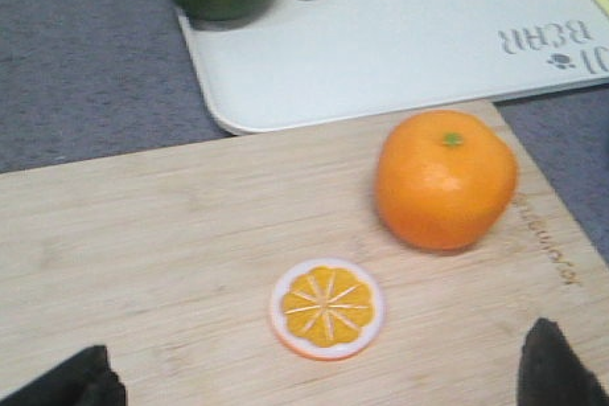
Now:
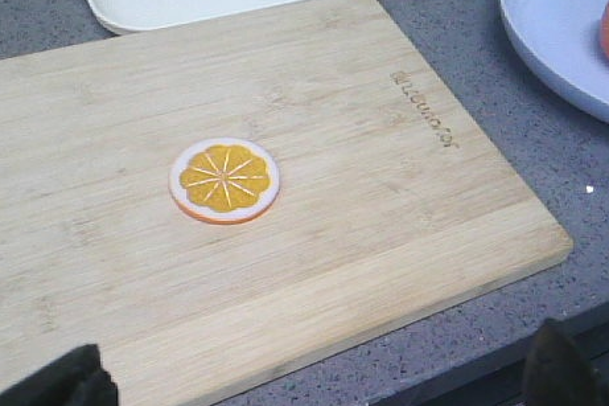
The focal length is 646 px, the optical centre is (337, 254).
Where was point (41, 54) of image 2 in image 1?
[152, 153]
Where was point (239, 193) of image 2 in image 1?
[340, 325]
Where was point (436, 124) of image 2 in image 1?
[556, 257]
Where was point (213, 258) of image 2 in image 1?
[307, 400]
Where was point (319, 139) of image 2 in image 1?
[427, 266]
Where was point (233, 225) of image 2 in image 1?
[330, 362]
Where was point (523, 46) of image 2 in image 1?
out of view
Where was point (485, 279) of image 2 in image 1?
out of view
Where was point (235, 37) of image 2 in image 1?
[346, 143]
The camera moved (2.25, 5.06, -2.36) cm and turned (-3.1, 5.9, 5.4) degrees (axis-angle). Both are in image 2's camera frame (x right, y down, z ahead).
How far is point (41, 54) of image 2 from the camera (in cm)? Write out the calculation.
In image 1: (152, 153)
Lens distortion: small
With the camera's turn undone = (152, 153) rotated by (3.1, -5.9, -5.4) degrees = (65, 134)
Shift in y = 134 - 54 = 80 px
Pixels from centre = 134 - 254 = -120 px
Depth = (focal length * move down - pixels from centre * move ahead) / shift = (646 * 5.06 - (-120) * (-2.36)) / 80 = (3268.76 - 283.2) / 80 = 2985.56 / 80 = 37.3 cm
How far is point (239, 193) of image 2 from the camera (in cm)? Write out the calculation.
In image 1: (340, 325)
Lens distortion: small
With the camera's turn undone = (340, 325) rotated by (3.1, -5.9, -5.4) degrees = (279, 293)
Shift in y = 293 - 193 = 100 px
Pixels from centre = 293 - 254 = 39 px
Depth = (focal length * move down - pixels from centre * move ahead) / shift = (646 * 5.06 - 39 * (-2.36)) / 100 = (3268.76 - (-92.04)) / 100 = 3360.8 / 100 = 33.6 cm
